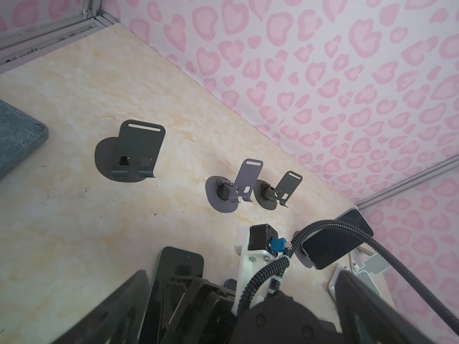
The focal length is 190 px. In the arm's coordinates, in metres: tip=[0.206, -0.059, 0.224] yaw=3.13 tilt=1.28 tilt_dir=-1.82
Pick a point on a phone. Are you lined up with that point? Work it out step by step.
Phone: pixel (328, 245)
Spot straight below the gripper: (121, 326)
Gap right in the image ≈ 0.357 m
Gap up in the image ≈ 0.147 m
Image right, in the arm's axes = (cos(yaw), sin(yaw)) = (cos(3.13), sin(3.13)) = (-1.000, 0.012)
Image up, in the arm's axes = (-sin(yaw), cos(yaw)) = (-0.012, -1.000)
Move = gap right * image right + gap up * image up = 0.357 * (-1.000, 0.012) + 0.147 * (-0.012, -1.000) = (-0.359, -0.143) m
New position = tip + move = (0.206, -0.059) + (-0.359, -0.143) = (-0.153, -0.202) m
Distance to move = sqrt((-0.359)^2 + (-0.143)^2) = 0.386 m
Lined up (within 0.02 m)? 0.386 >= 0.02, so no
